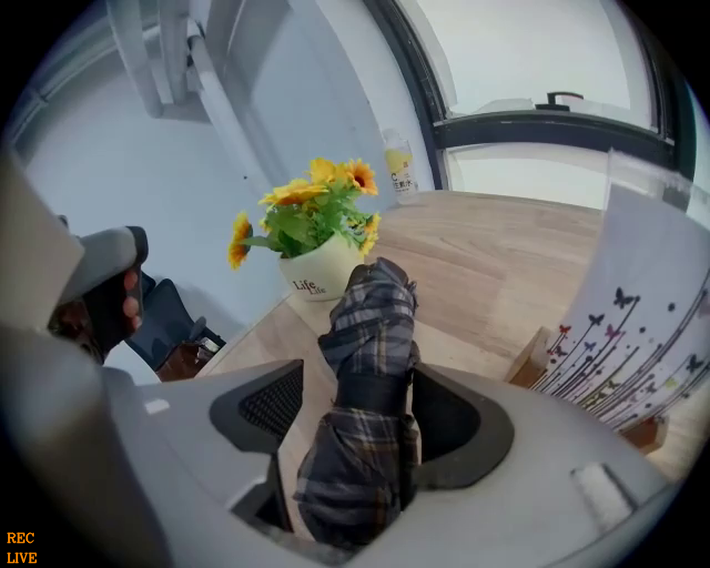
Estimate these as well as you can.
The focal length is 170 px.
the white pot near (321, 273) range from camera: 21.5 cm
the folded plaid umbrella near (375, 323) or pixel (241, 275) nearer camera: the folded plaid umbrella near (375, 323)
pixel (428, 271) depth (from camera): 20.9 cm
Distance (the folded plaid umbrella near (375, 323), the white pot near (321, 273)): 13.2 cm
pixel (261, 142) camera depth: 77.4 cm
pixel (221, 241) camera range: 94.2 cm
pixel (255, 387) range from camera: 5.8 cm
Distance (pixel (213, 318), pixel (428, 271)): 148.5 cm
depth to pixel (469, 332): 13.2 cm
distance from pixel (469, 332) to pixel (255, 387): 16.5 cm
